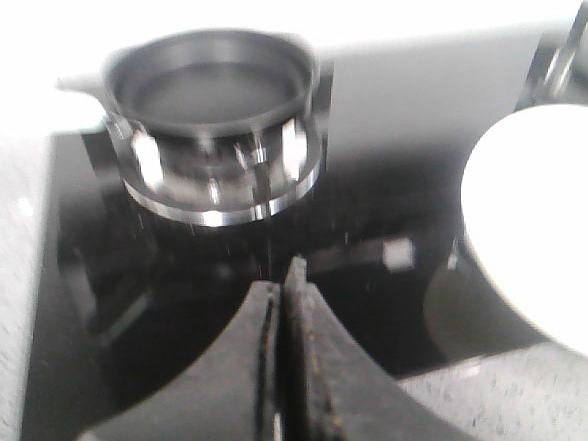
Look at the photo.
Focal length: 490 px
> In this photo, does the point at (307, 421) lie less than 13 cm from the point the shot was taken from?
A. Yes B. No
A. Yes
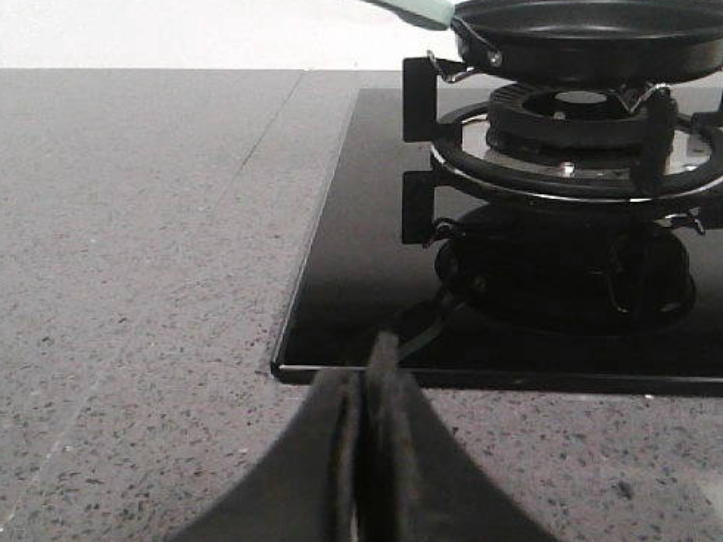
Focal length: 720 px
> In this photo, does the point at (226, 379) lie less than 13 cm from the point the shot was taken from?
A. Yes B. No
B. No
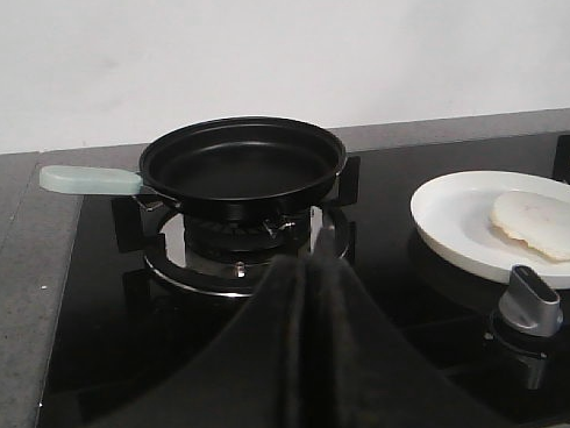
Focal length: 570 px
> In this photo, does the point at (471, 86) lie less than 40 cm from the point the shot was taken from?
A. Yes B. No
B. No
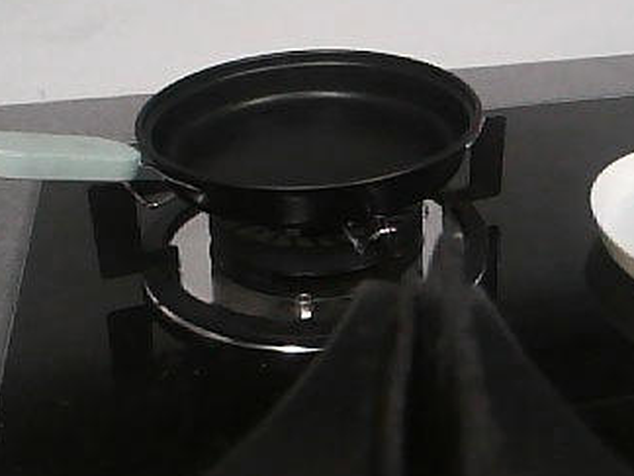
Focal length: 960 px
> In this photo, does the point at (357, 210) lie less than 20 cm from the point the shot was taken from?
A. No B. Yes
A. No
